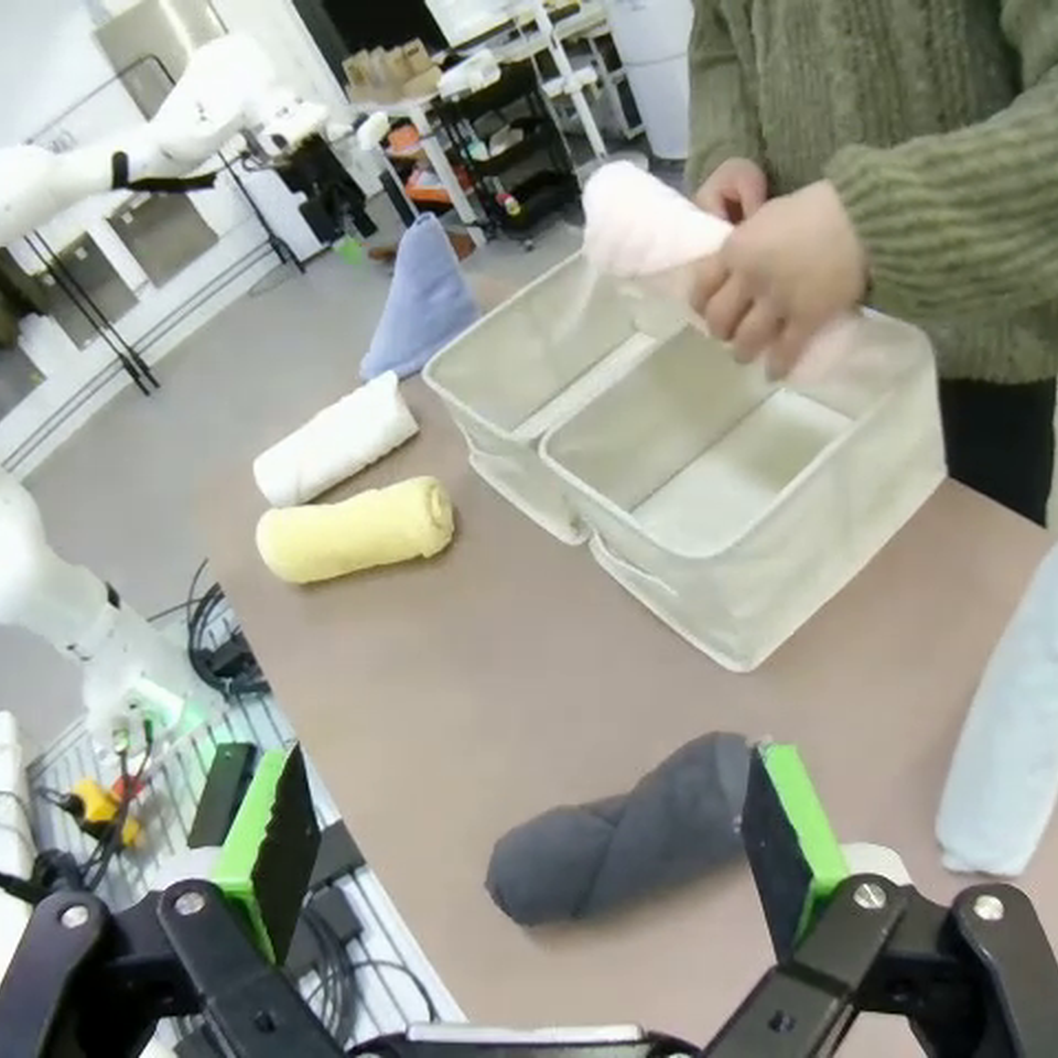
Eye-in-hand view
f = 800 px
To widen the gap between the dark grey roll seen at 583,860 and the yellow roll seen at 395,523 by moving only the dark grey roll seen at 583,860, should it be shoved left or right in the image? right
Suppose a robot labels objects in order along a horizontal pass, and the dark grey roll seen at 583,860 gets a later label than the yellow roll seen at 395,523. Did it start at the left or right? left
A robot reported the dark grey roll seen at 583,860 as the less distant object compared with the yellow roll seen at 395,523. Was that report accurate? yes
